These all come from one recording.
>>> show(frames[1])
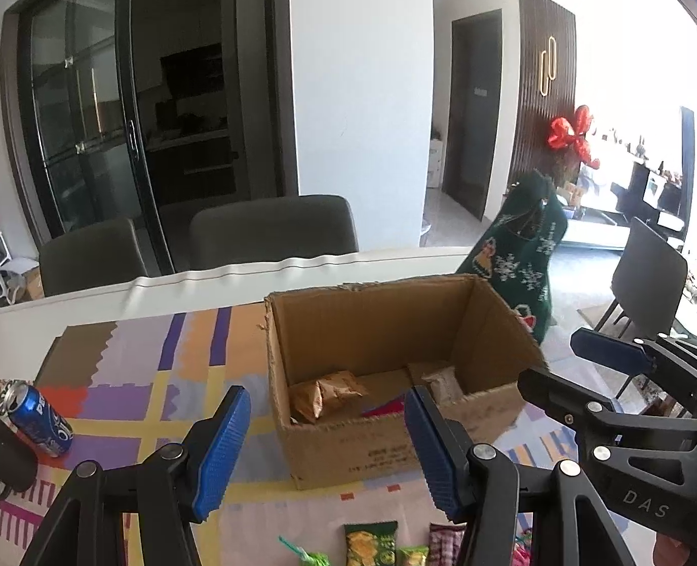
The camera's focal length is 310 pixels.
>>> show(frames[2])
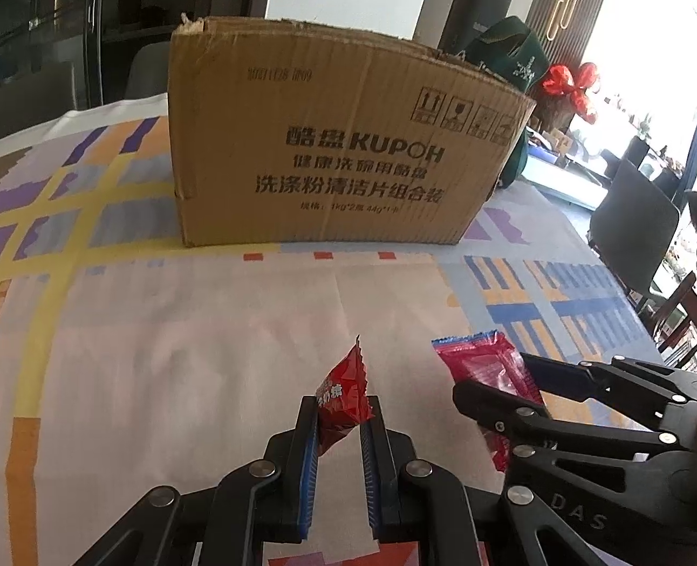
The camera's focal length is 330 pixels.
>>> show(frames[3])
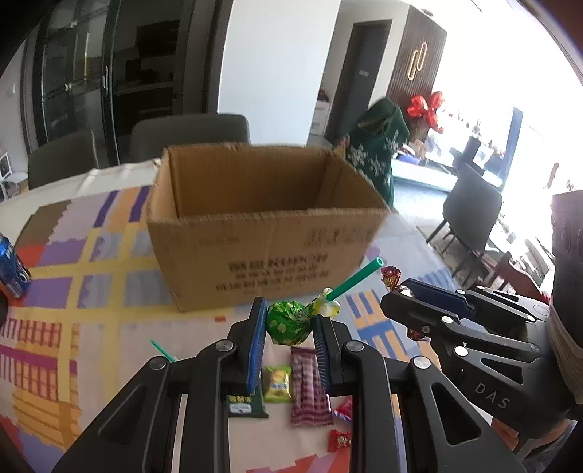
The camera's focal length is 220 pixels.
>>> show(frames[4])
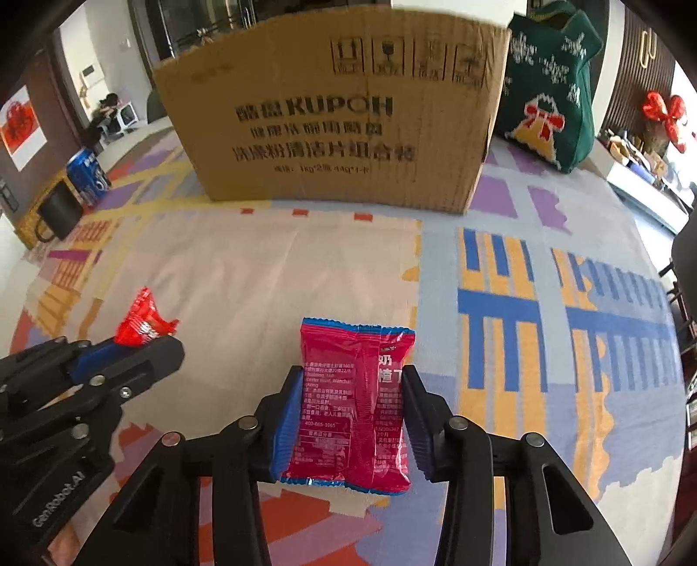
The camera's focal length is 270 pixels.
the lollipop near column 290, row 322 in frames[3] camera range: 4.3in
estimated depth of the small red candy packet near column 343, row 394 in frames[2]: 3.8in
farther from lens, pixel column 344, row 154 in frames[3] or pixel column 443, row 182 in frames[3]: Pixel column 443, row 182 in frames[3]
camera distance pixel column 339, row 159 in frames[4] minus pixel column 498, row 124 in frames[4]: -3.0in
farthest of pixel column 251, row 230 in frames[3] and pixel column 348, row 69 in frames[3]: Pixel column 348, row 69 in frames[3]
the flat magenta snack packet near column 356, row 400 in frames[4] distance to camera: 4.0in
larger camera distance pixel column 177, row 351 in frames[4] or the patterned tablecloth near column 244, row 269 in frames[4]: The patterned tablecloth near column 244, row 269 in frames[4]
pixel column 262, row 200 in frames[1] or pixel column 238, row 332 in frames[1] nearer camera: Pixel column 238, row 332 in frames[1]
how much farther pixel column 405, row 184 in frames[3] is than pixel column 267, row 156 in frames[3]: 89.8in
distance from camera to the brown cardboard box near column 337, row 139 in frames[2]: 7.2in
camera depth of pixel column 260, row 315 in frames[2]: 7.6in
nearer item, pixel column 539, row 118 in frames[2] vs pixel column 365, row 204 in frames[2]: Pixel column 365, row 204 in frames[2]
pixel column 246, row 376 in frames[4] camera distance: 5.6in
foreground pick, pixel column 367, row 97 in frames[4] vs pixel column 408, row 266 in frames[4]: Pixel column 367, row 97 in frames[4]
